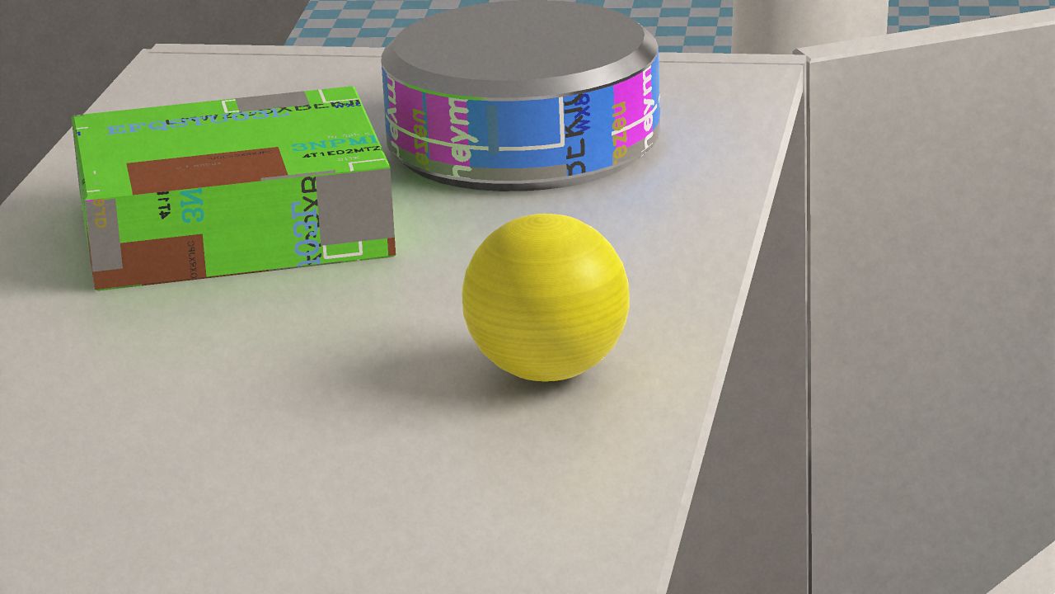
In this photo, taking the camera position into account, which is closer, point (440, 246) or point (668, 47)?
point (440, 246)

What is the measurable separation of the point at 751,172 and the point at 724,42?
2.948 ft

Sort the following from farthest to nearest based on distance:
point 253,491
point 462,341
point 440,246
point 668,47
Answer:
point 668,47
point 440,246
point 462,341
point 253,491

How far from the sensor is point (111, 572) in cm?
66.7

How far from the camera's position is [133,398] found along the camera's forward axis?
0.752 metres

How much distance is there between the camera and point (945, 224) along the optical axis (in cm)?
101.4

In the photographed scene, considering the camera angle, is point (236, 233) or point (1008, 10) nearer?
point (236, 233)

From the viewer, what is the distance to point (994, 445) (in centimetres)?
105.6

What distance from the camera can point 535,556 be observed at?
0.666 m

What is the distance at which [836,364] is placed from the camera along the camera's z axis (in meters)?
1.020

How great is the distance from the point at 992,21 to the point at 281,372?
0.346m

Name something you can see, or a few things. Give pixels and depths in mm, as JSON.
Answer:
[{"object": "can", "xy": [521, 95], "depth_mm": 859}, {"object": "box", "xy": [232, 187], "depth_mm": 813}]

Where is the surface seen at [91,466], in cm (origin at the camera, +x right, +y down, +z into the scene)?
(-10.7, 4.2, 71.7)

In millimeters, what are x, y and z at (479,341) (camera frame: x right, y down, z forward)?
(-12, 11, 739)

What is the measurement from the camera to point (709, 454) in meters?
1.033

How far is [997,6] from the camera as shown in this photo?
181.2 centimetres

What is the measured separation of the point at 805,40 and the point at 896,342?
17.2cm

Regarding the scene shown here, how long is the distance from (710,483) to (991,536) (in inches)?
4.42
